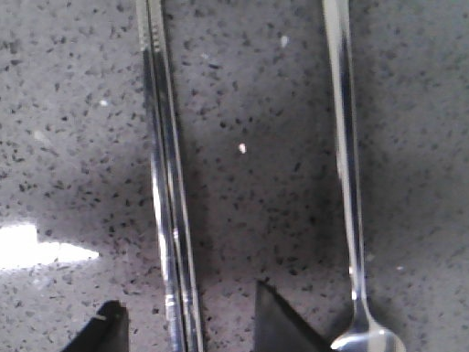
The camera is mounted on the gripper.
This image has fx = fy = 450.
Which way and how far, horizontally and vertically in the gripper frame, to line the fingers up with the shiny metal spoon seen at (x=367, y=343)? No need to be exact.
Right 7 cm, down 4 cm
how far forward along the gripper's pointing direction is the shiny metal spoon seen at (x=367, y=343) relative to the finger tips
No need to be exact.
5 cm
